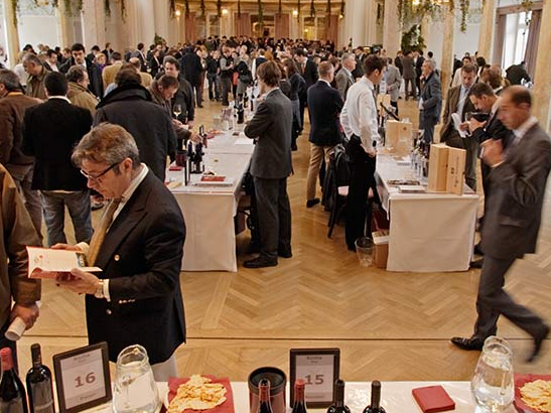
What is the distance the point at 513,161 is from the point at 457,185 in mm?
1355

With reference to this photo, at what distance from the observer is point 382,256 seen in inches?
178

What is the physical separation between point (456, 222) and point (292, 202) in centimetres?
241

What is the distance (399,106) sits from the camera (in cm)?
1424

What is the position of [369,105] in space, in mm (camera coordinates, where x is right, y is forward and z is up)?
(831, 5012, 886)

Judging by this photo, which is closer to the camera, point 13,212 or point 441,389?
point 441,389

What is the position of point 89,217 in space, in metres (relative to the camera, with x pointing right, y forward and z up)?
(-1.38, 4.51, -0.08)

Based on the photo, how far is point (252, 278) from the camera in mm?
4456

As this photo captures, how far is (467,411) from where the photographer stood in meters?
1.70

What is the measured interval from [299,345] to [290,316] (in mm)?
399

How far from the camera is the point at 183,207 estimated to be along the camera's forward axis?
14.0ft

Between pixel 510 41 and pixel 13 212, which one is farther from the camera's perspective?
pixel 510 41

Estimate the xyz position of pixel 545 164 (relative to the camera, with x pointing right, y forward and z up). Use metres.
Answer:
(1.28, 2.65, 0.20)

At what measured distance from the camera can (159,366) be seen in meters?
2.30

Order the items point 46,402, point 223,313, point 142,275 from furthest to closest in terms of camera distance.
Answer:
point 223,313, point 142,275, point 46,402

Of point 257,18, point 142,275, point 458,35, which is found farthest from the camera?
point 257,18

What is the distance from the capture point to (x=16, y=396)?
5.34 ft

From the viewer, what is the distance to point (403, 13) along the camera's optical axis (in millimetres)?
16449

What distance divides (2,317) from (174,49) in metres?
15.0

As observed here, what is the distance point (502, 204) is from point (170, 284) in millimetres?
1676

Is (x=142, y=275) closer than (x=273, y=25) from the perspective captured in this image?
Yes

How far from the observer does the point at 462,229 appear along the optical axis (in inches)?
169

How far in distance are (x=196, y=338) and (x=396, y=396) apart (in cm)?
197
